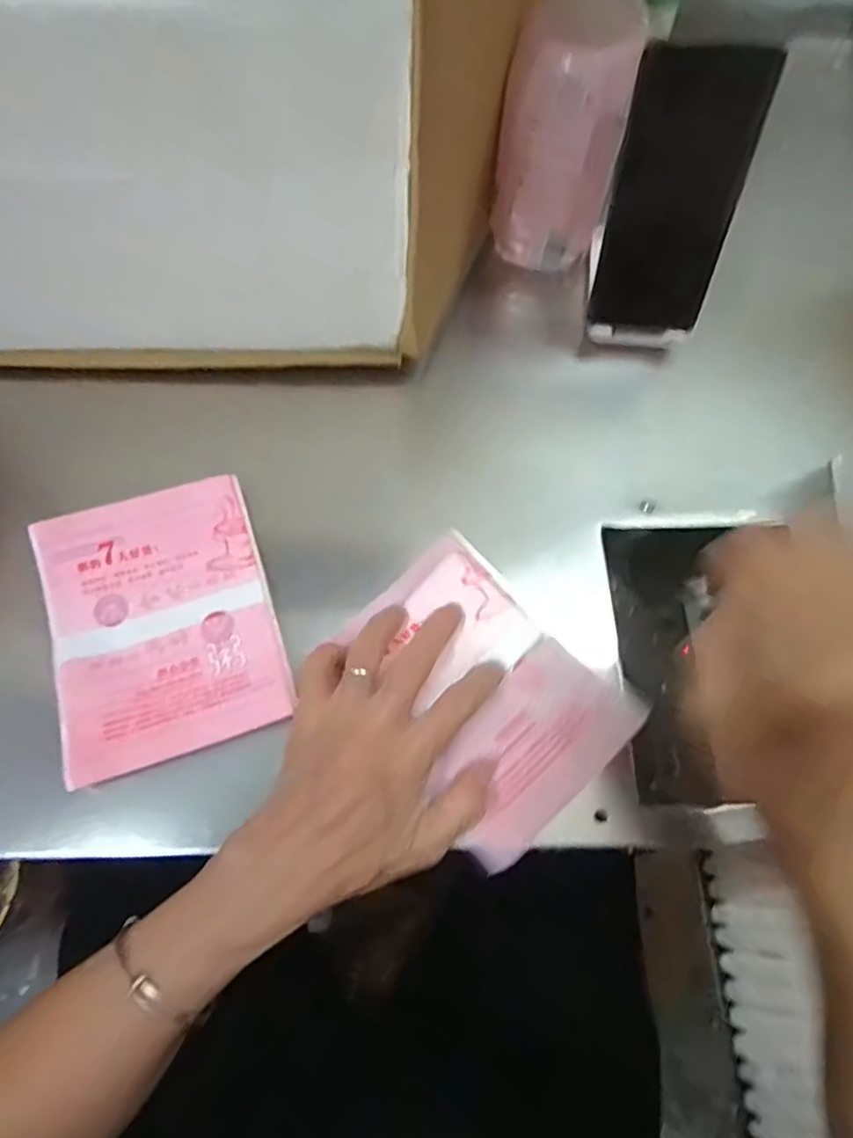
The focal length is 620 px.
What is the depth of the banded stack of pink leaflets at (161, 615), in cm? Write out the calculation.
Opposite edges: (116, 502), (183, 756)
True span across the line of sight ~ 15.4 cm
Apparent span = sqrt((183 - 116)**2 + (756 - 502)**2) = 263 px
Distance = focal length * true span / apparent span = 620 * 15.4 / 263 = 36.3 cm
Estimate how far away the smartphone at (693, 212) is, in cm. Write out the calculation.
Opposite edges: (718, 44), (631, 347)
True span across the line of sight ~ 20.3 cm
Apparent span = sqrt((718 - 631)**2 + (347 - 44)**2) = 315 px
Distance = focal length * true span / apparent span = 620 * 20.3 / 315 = 40.0 cm
